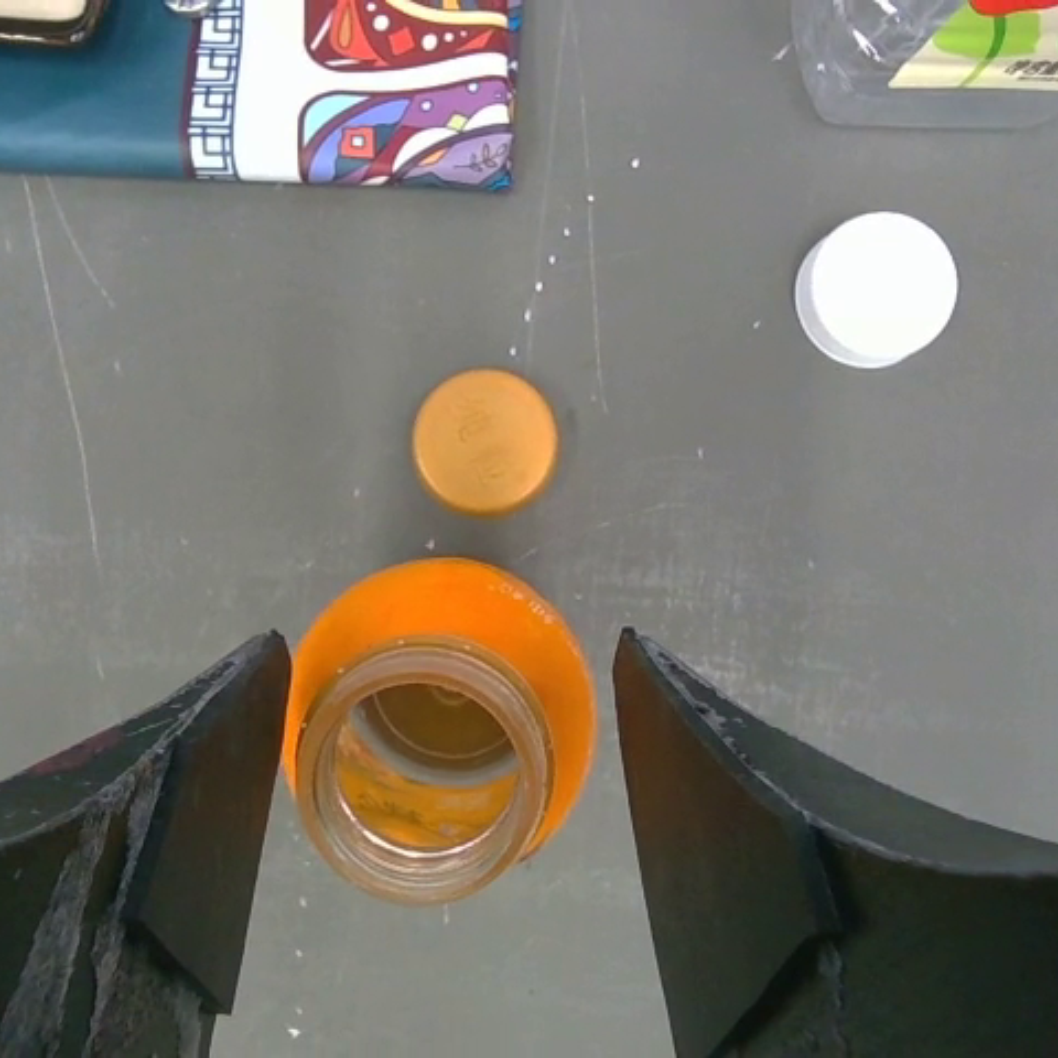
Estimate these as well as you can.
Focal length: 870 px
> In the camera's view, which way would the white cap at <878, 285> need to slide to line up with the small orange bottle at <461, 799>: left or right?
left
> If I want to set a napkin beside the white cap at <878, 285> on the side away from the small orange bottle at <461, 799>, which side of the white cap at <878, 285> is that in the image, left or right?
right
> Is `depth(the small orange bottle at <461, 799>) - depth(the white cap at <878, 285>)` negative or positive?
negative
